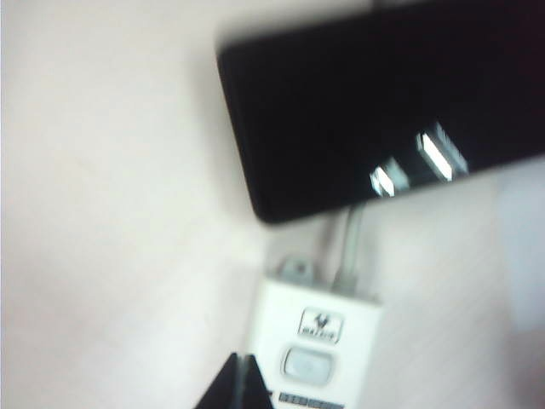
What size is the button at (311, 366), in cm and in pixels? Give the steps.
True size ≈ 2.0 cm
Edge pixels: (286, 360), (330, 371)
Size in pixels = √((330 − 286)² + (371 − 360)²) = 45 px
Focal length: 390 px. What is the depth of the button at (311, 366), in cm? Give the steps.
Distance from the camera = focal length × true size ÷ size in pixels = 390 × 2.0 ÷ 45 = 17.3 cm
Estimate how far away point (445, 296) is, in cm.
20.5
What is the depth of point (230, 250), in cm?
19.8
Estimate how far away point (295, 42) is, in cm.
16.2
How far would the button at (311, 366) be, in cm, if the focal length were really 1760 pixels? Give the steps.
Distance from the camera = focal length × true size ÷ size in pixels = 1760 × 2.0 ÷ 45 = 78.2 cm
